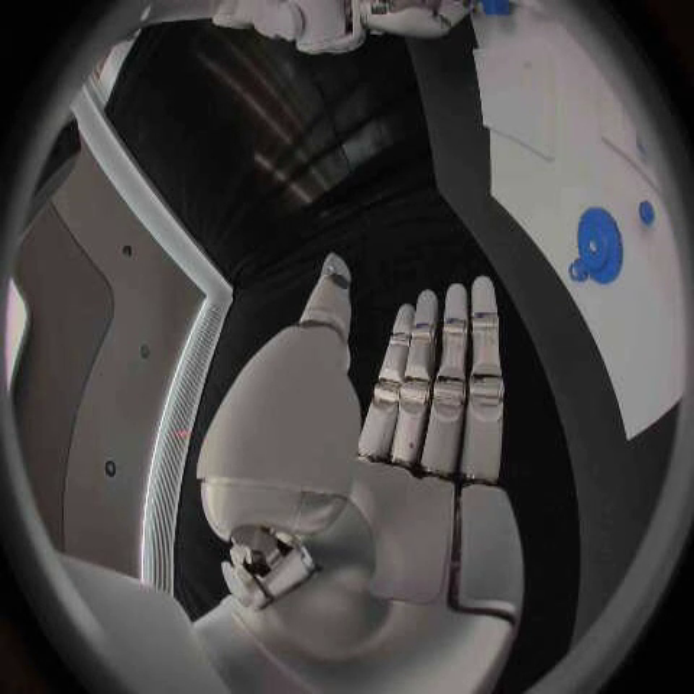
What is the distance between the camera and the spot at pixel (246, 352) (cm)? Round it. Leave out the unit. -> 114
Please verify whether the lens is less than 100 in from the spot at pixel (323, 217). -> yes
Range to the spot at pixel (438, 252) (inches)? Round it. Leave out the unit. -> 30
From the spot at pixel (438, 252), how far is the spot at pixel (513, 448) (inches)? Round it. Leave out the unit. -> 26
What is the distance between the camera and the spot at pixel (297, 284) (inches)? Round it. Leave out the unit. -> 44
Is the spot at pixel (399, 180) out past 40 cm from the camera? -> yes
